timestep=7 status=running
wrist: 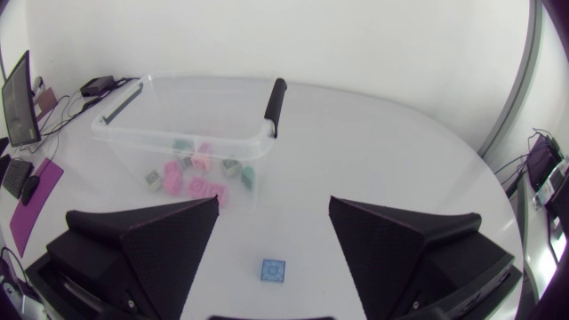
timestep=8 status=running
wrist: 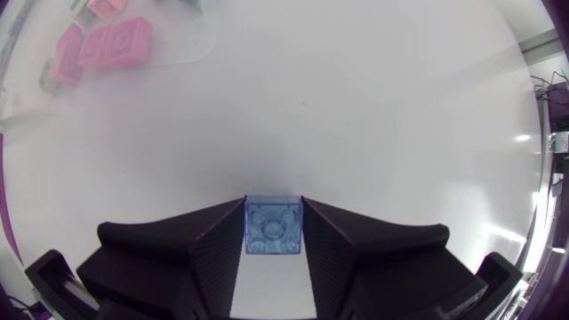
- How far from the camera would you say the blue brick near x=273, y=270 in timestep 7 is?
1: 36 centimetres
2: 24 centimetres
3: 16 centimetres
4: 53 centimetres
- 2
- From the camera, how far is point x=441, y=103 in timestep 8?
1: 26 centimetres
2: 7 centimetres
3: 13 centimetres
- 3
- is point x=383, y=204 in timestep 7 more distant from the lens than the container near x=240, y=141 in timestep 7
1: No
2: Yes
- 2
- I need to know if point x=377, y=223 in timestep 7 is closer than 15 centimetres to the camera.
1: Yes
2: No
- 1
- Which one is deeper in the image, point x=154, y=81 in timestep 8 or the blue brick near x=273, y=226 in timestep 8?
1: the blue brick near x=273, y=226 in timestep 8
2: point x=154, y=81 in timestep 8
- 2
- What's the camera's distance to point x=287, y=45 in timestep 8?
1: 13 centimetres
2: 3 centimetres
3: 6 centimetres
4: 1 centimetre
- 1
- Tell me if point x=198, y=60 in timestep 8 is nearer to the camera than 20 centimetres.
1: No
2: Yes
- 2
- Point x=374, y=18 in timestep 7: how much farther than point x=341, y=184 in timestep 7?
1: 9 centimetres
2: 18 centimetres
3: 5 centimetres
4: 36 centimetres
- 1
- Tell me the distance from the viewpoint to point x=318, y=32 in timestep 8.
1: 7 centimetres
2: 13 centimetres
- 2
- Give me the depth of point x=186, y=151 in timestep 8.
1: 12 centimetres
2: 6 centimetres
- 1
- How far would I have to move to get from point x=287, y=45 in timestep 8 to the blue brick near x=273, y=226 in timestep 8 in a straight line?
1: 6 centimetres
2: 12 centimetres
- 2
